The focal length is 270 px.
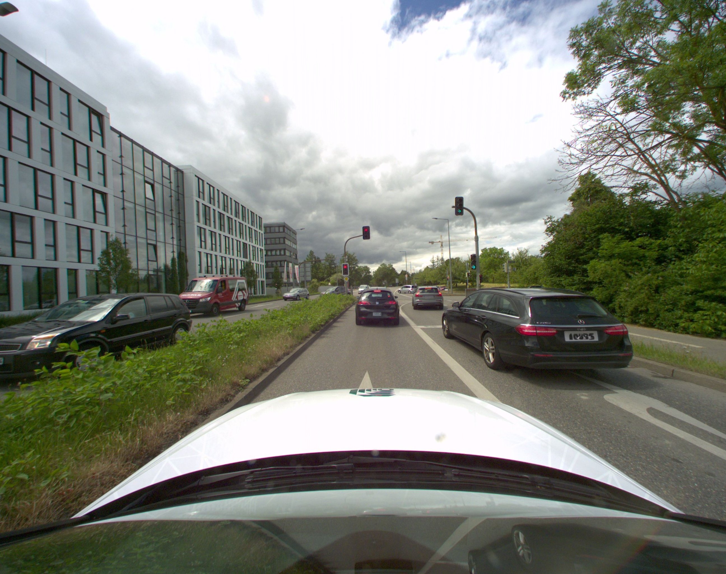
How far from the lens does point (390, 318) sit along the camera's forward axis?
10.1m

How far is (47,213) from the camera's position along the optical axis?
20.1 metres

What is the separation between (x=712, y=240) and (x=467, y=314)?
11.4 meters

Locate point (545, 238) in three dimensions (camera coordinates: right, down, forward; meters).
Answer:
(11.79, -3.05, 18.09)

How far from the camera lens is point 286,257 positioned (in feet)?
262

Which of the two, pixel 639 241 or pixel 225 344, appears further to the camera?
pixel 639 241

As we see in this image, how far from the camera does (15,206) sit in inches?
716

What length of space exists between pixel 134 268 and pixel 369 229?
62.0 feet

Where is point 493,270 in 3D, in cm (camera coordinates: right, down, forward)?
(3074, -359, 6666)

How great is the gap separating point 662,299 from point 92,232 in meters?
37.2

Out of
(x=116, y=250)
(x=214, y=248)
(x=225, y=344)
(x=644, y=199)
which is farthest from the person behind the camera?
(x=214, y=248)

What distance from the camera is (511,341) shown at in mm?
4264

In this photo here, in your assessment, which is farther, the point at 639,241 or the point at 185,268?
the point at 185,268

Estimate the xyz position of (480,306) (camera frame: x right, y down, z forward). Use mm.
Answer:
(2401, 440, 5821)

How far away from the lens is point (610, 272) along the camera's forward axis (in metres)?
10.7

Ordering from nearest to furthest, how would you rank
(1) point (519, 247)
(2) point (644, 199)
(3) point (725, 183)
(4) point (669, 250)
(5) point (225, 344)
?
(5) point (225, 344)
(3) point (725, 183)
(4) point (669, 250)
(2) point (644, 199)
(1) point (519, 247)

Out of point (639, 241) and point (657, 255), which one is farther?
point (639, 241)

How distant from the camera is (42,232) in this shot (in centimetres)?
1963

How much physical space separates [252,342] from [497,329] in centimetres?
486

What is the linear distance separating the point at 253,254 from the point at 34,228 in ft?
121

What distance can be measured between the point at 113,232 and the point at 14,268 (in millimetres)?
8033

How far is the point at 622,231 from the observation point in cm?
1263

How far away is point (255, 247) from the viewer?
57077mm
